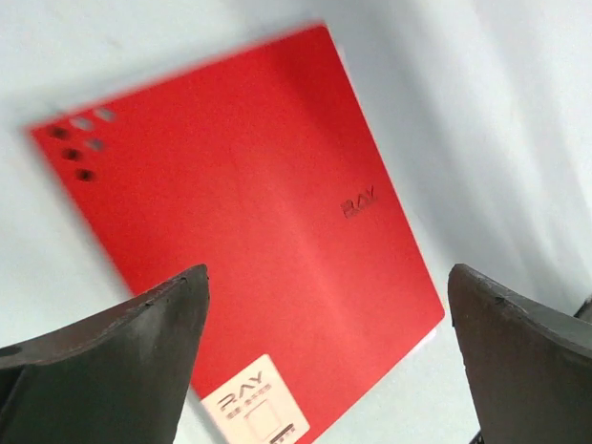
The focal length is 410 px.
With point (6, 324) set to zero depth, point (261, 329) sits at 6 cm.
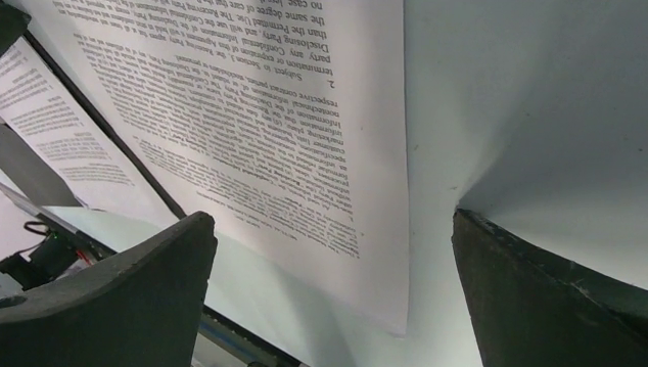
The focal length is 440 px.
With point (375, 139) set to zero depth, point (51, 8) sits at 7 cm.
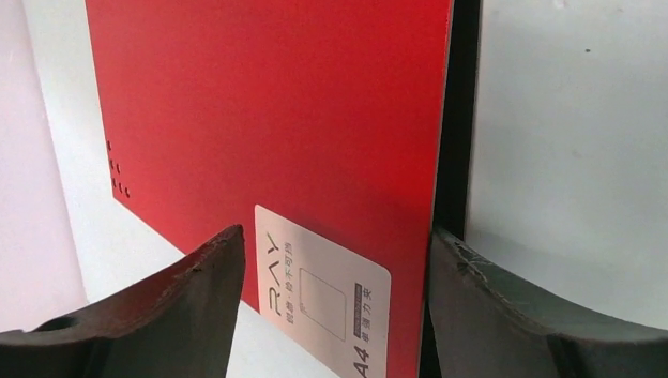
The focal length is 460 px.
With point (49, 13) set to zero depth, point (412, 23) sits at -31 cm.
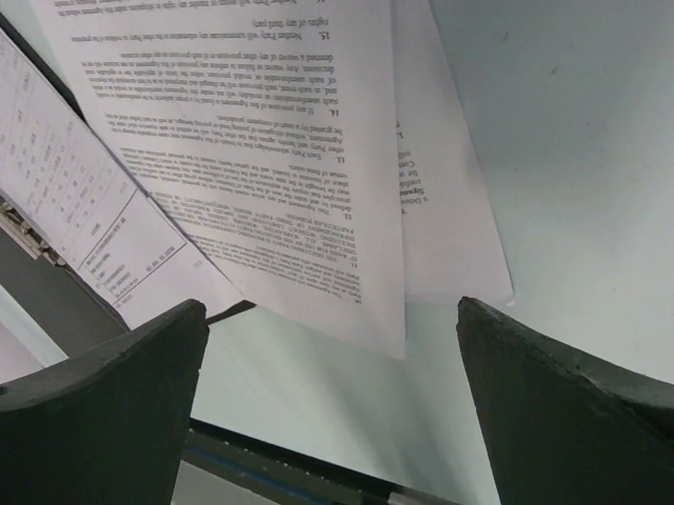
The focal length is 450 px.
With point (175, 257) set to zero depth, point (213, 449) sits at 28 cm.
